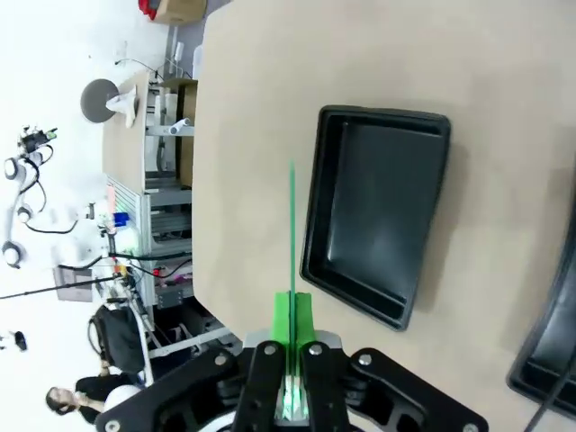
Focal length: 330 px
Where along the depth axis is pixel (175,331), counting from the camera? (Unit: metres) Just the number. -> 2.493
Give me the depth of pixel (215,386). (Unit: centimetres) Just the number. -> 10.2
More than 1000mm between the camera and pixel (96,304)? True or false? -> true
